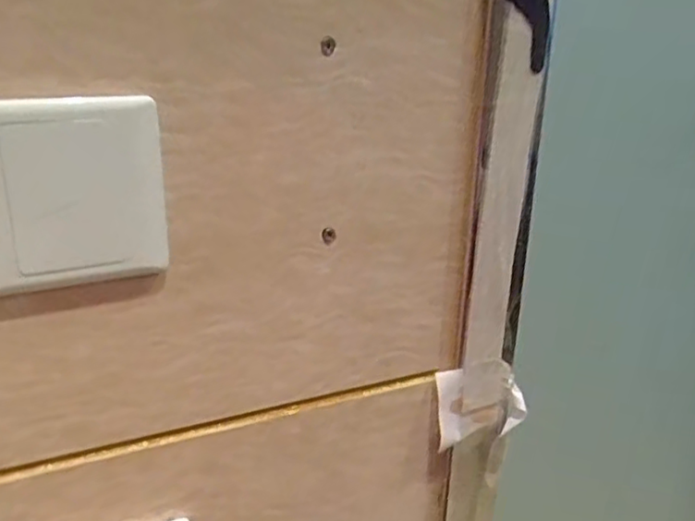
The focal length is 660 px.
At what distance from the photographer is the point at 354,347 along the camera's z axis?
15.44 inches

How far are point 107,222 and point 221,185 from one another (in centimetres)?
5.8

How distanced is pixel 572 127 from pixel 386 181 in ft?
1.247

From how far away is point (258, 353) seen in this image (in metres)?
0.362

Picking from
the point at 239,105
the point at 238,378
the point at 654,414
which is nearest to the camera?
the point at 239,105

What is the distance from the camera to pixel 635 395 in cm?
105.9

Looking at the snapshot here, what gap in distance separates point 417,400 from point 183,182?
0.699 feet

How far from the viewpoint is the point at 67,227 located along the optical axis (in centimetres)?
28.9

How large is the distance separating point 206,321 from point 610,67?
42.6 cm

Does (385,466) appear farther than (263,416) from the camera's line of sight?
Yes

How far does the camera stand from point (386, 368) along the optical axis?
1.346 ft

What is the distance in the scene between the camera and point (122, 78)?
0.289 metres

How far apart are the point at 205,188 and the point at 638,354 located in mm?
884

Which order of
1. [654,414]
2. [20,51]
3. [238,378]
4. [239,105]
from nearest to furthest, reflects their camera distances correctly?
[20,51] < [239,105] < [238,378] < [654,414]

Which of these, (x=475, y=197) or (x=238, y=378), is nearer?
(x=238, y=378)

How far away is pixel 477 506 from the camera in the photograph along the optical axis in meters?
0.476

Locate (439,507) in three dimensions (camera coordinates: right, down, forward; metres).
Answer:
(0.064, 0.174, 0.466)

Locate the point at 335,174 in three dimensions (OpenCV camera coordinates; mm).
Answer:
(-6, -47, 355)

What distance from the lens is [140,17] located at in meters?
0.284

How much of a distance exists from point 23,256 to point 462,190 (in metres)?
0.245

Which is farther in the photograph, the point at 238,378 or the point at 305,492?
the point at 305,492

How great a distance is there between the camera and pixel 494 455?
0.464m

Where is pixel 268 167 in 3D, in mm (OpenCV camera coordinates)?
(-40, -47, 333)
